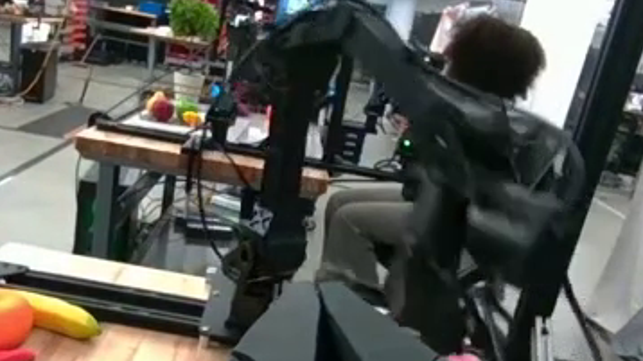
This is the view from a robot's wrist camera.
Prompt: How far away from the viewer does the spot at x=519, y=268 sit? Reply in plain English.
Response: The spot at x=519, y=268 is at a depth of 20.0 in.

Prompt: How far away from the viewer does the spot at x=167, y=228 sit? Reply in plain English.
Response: The spot at x=167, y=228 is at a depth of 103.8 in.

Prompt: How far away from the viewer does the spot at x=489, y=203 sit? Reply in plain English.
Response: The spot at x=489, y=203 is at a depth of 20.5 in.

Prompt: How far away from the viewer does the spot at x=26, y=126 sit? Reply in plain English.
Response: The spot at x=26, y=126 is at a depth of 178.9 in.

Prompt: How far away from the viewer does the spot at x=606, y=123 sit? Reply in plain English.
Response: The spot at x=606, y=123 is at a depth of 27.7 in.

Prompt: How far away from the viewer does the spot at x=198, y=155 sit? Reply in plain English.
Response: The spot at x=198, y=155 is at a depth of 66.2 in.

